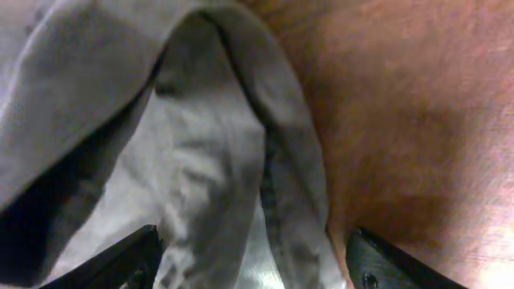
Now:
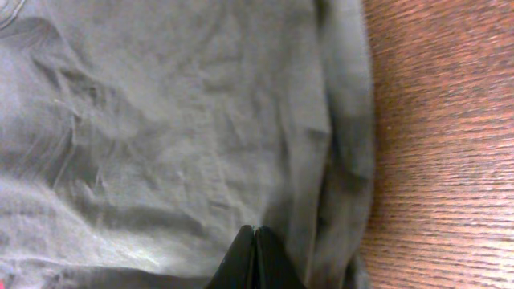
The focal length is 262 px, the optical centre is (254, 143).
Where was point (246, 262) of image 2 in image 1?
on the gripper
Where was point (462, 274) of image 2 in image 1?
out of view
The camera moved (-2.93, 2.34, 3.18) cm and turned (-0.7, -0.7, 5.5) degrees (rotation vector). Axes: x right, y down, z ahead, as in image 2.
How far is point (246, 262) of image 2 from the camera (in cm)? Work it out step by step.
Same point in image 1: it moves with the camera, so can't triangulate
Depth by eye ≈ 6.6 cm
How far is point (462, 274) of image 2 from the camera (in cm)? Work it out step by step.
Same point in image 1: out of view, so can't triangulate
Depth by eye ≈ 8.0 cm
